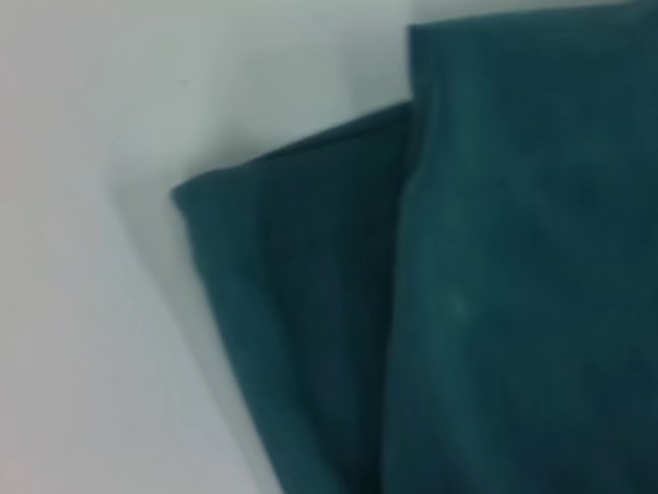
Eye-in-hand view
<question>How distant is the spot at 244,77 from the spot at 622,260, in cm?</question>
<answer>9.8 centimetres</answer>
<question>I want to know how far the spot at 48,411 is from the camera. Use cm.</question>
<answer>19.0 centimetres</answer>
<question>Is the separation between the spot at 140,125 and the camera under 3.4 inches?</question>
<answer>no</answer>
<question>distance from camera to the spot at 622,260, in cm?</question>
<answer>20.7 centimetres</answer>
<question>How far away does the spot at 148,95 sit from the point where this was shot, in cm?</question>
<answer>20.6 centimetres</answer>
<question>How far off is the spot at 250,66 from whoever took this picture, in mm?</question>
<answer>210 millimetres</answer>
